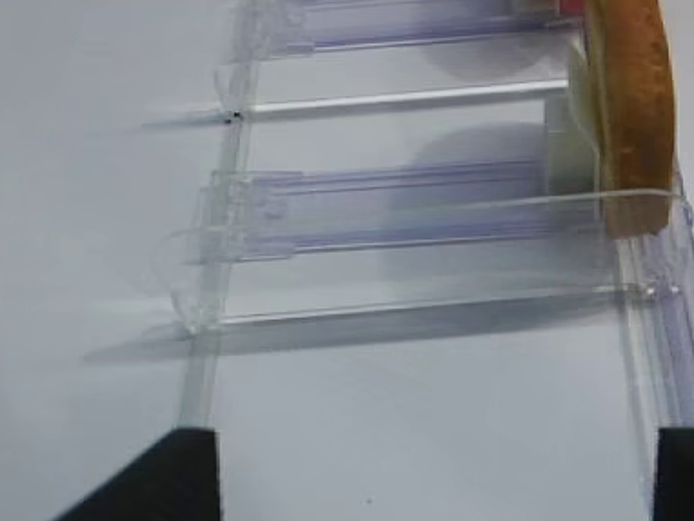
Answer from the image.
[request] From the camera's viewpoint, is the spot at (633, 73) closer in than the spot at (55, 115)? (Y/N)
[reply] Y.
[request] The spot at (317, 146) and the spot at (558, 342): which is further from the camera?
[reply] The spot at (317, 146).
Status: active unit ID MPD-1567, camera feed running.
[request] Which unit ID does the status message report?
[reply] MPD-1567
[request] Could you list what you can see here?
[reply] A clear rack with dividers, a brown bread-like item with pale pieces beside it, a bit of red at the top, a pale surface, and two black gripper fingers.
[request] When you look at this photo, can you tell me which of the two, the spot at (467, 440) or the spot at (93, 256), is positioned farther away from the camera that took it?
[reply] The spot at (93, 256).
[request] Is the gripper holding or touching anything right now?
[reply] It doesn't seem to be holding anything; its two black fingers are apart with only the pale surface visible between them.
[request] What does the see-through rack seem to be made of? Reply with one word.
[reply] Plastic
